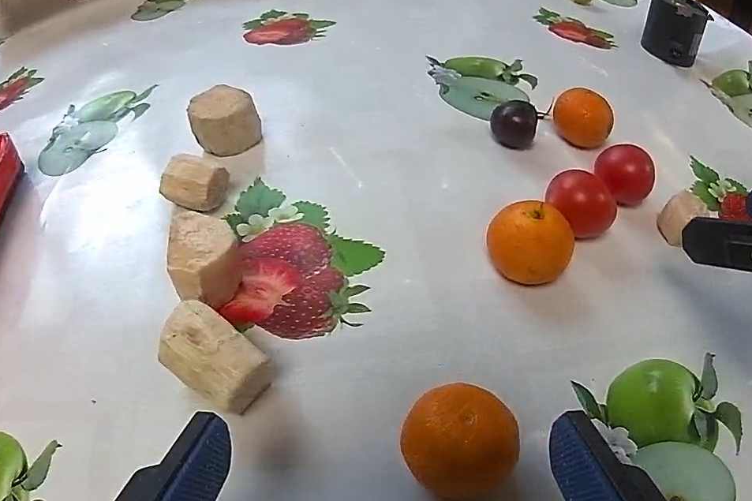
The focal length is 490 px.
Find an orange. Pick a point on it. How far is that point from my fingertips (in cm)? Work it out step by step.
Where the fingertips would meet: pixel (387, 414), depth ≈ 13.1 cm
Orange: pixel (458, 437), depth ≈ 12.8 cm
Forward = object depth - fingertip depth = 12.8 - 13.1 = -0.3 cm
Right of the fingertips ≈ 2.0 cm
Down from the fingertips ≈ 0.6 cm
Straight-line distance = √(forward² + right² + down²) = √((-0.3)² + 2.0² + 0.6²) = 2.1 cm
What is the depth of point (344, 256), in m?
0.206
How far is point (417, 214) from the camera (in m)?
0.223
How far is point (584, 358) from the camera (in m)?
0.178
